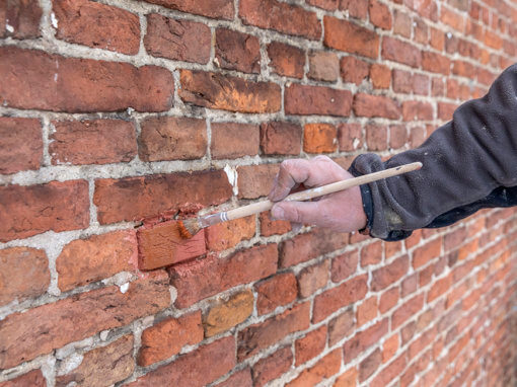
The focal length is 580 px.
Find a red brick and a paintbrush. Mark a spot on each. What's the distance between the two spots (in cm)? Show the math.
Red brick: at (157, 194), depth ≈ 67.6 cm
Paintbrush: at (297, 197), depth ≈ 68.1 cm
Offset across the image ≈ 16.3 cm
Depth offset = 68.1 − 67.6 = 0.5 cm
Straight-line distance = √(offset across the image² + depth offset²) = √(16.3² + 0.5²) = 16.3 cm
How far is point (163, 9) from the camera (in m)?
0.66
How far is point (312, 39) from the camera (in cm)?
86.3
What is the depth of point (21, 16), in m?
0.56
